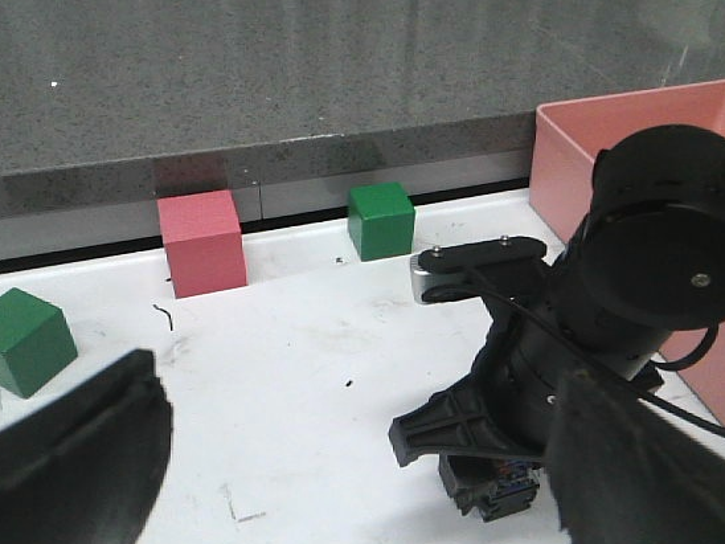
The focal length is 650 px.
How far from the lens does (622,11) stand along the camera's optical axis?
2.664 ft

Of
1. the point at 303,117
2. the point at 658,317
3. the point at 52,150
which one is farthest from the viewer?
the point at 303,117

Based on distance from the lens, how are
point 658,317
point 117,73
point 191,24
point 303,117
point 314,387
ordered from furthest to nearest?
point 191,24
point 117,73
point 303,117
point 314,387
point 658,317

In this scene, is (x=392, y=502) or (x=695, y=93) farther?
(x=695, y=93)

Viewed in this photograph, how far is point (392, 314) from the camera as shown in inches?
21.03

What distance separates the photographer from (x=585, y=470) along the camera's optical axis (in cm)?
9.8

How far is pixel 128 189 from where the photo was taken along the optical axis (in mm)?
543

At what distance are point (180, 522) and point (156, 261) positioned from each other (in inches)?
9.73

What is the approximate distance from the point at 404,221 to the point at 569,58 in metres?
0.30

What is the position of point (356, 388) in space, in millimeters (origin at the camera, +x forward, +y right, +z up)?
(477, -4, -85)

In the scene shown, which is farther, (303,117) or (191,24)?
(191,24)

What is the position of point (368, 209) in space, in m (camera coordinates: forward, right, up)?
(0.558, 0.005, 0.054)

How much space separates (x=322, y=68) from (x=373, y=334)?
29.9 cm

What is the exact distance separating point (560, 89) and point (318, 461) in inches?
17.02

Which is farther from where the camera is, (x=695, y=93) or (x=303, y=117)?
(x=695, y=93)

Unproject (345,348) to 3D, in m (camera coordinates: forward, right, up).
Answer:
(0.505, -0.013, -0.060)

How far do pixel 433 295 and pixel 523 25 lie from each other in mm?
544

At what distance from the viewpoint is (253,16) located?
29.70 inches

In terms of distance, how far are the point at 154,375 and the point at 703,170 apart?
197mm

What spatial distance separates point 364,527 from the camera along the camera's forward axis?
0.40 m

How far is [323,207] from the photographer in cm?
61.9

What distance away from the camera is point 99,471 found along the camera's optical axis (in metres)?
0.09

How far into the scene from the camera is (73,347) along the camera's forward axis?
1.588 ft
